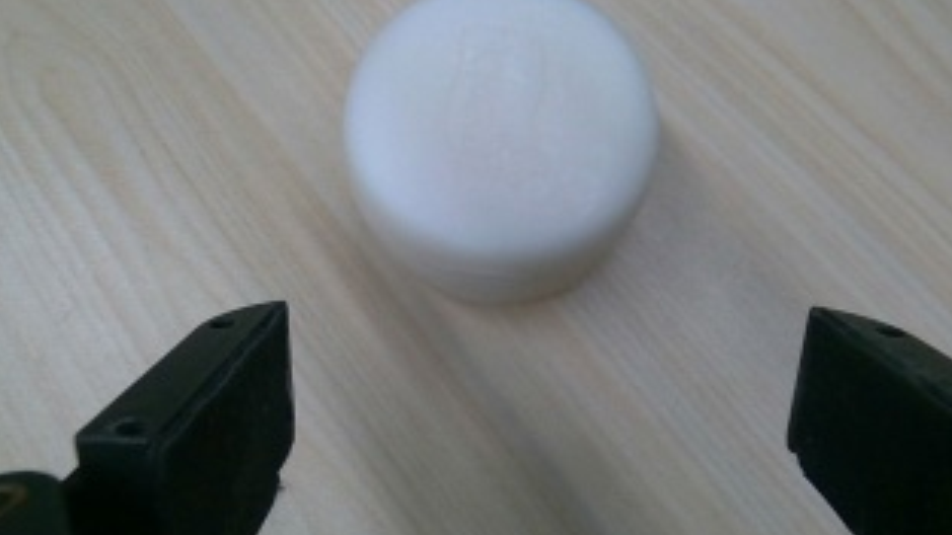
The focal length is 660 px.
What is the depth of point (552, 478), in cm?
14.9
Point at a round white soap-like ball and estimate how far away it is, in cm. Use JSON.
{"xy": [503, 129], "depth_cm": 12.8}
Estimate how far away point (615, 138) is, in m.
0.13
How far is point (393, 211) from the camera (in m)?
0.13
